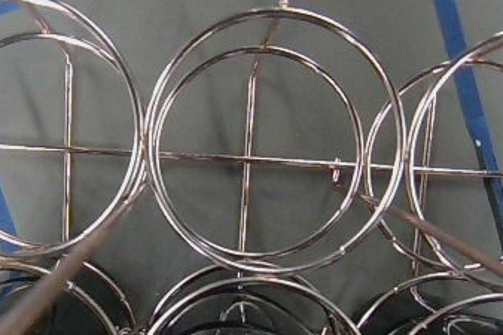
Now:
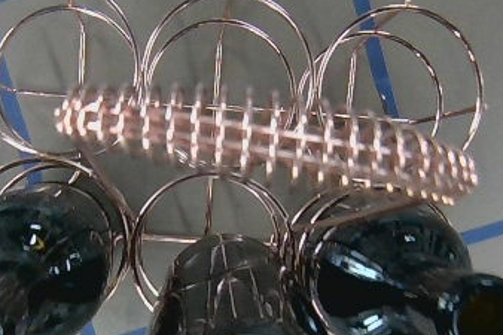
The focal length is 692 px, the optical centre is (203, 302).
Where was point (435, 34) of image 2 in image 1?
out of view
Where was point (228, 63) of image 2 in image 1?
[263, 99]
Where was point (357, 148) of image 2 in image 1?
moved
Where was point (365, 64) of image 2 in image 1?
[452, 101]
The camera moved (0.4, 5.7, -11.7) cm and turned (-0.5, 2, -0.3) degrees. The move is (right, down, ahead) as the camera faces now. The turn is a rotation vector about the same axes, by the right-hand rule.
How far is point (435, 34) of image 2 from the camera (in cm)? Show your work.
Same point in image 1: out of view, so can't triangulate
Depth ≈ 45.4 cm
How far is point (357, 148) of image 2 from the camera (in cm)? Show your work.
Same point in image 1: it moved, so can't triangulate
Depth ≈ 14.6 cm
